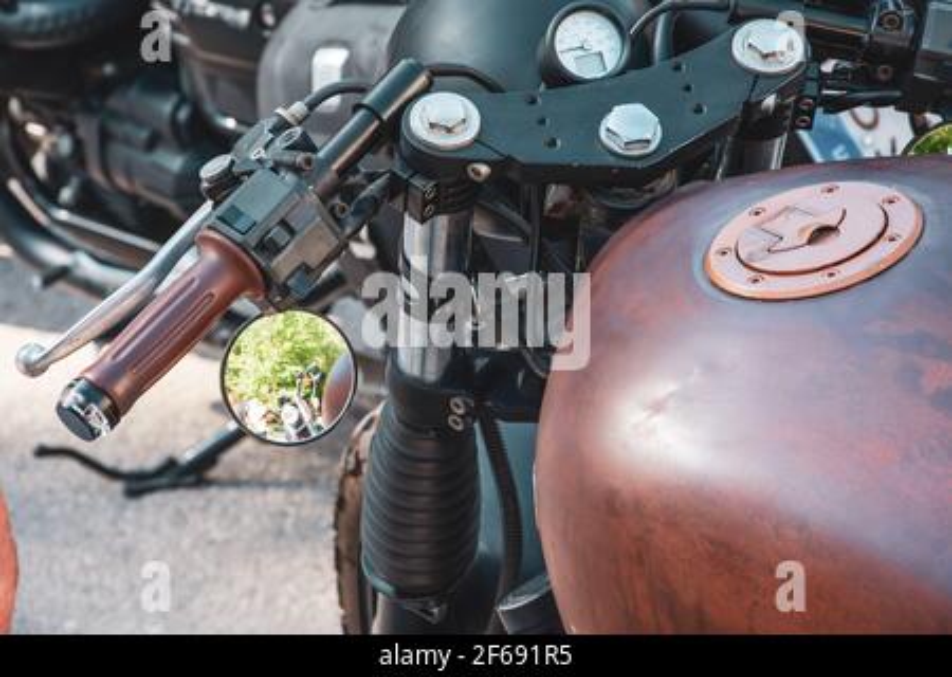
Operator: What's the grasp width for the clutch lever at pixel column 115, row 301, in m?
Robot: 0.02 m.
Operator: Quick one: is the mirror glass under 0.2 m wide?
1) No
2) Yes
Robot: 2)
Operator: Looking at the brown wooden grip, how wide is it?
1) 0.07 m
2) 0.02 m
3) 0.03 m
4) 0.16 m
Robot: 3)
